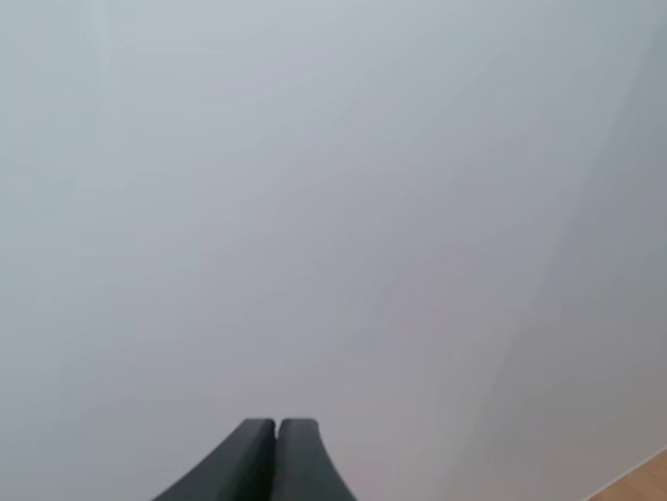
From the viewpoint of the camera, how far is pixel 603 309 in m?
0.603

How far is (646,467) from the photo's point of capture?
2.064 ft

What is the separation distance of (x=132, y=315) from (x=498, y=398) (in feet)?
1.202

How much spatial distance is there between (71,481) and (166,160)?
296 millimetres

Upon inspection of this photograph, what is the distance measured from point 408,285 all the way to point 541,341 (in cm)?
16.4

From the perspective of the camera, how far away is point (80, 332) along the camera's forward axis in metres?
0.481

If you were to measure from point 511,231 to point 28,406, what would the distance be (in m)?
0.447

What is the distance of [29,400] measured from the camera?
0.485m

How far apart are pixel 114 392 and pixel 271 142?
0.815 feet

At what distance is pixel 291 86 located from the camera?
1.533 ft

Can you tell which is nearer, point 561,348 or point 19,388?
point 19,388

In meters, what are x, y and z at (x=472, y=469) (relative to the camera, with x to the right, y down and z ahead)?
(0.148, 0.233, 0.618)

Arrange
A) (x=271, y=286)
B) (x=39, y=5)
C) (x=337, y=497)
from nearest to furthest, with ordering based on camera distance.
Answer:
(x=337, y=497), (x=39, y=5), (x=271, y=286)

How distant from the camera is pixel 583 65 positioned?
52.4 cm

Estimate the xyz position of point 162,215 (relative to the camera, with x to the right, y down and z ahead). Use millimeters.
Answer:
(-134, -27, 471)

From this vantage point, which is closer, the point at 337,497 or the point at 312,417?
the point at 337,497

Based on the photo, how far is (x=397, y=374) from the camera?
56.6 centimetres

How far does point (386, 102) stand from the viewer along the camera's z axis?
0.490 meters

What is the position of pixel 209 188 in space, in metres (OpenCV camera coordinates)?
(-0.097, -0.048, 0.474)

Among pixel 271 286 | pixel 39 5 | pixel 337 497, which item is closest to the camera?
pixel 337 497

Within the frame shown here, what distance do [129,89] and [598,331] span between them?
49.6 cm

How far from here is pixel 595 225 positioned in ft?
1.882
